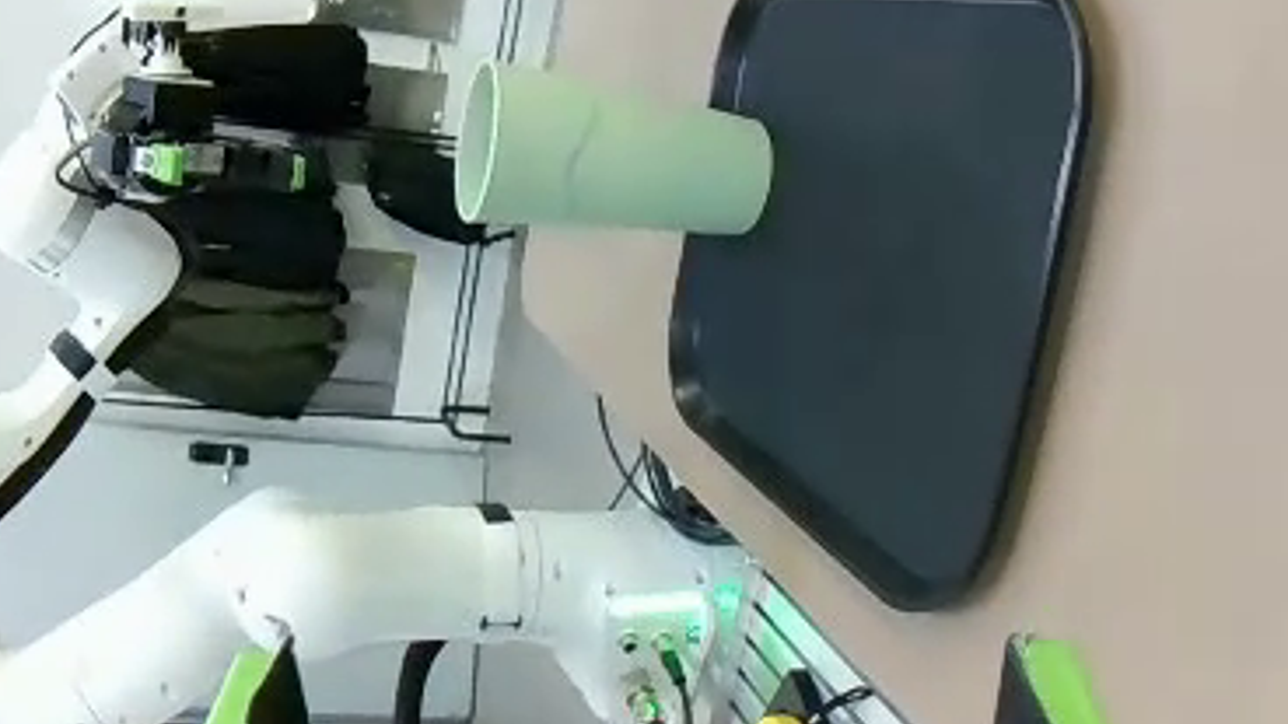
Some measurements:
The true length of the tall pale mint-green plastic tumbler seen at 558,152, not its pixel size, is 17 cm.
In reality, the tall pale mint-green plastic tumbler seen at 558,152 is 7 cm wide.
